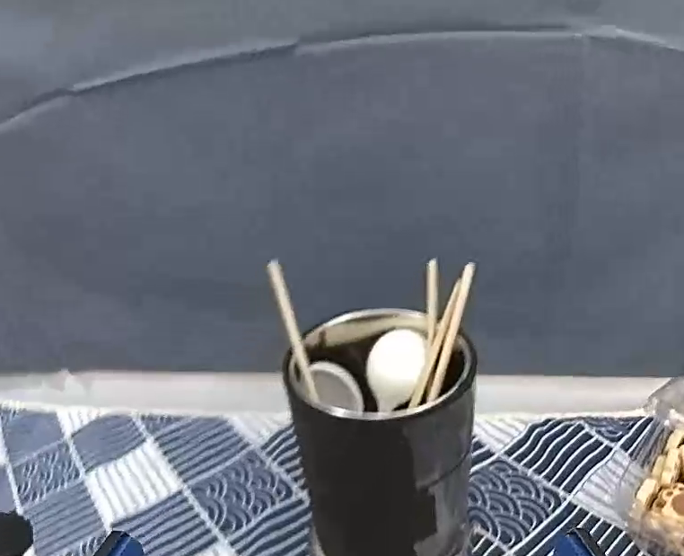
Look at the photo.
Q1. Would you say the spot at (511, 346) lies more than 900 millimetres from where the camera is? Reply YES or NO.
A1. NO

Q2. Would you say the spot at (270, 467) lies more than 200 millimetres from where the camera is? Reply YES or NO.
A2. YES

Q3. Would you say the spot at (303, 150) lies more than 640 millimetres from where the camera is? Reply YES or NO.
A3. NO

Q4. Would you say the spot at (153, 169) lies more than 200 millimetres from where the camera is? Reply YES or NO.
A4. YES

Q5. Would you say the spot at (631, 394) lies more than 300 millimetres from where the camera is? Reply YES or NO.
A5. YES

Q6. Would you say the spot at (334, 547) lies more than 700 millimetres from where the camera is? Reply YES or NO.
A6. NO

